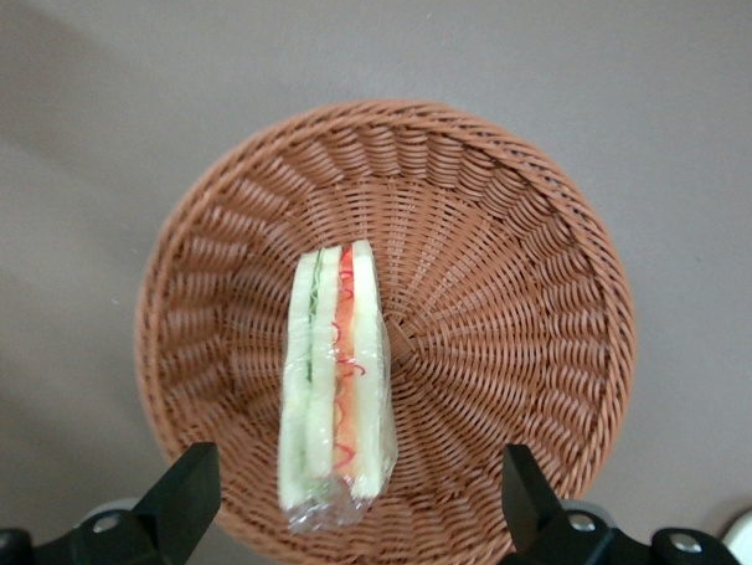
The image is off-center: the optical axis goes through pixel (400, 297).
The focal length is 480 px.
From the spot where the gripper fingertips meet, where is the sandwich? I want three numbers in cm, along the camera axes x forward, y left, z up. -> 7.5, 2.1, 1.2
